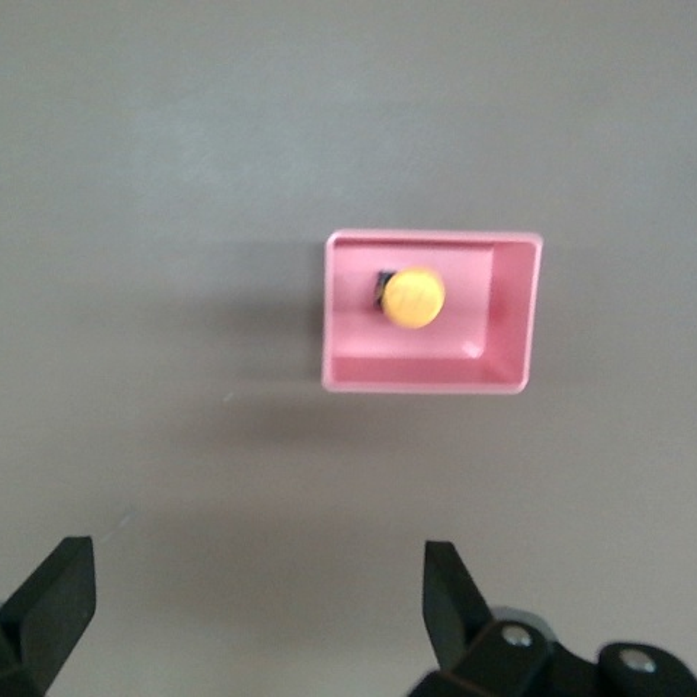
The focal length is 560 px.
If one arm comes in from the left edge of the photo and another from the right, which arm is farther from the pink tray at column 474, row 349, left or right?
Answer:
left
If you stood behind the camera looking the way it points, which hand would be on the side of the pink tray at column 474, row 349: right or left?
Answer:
right
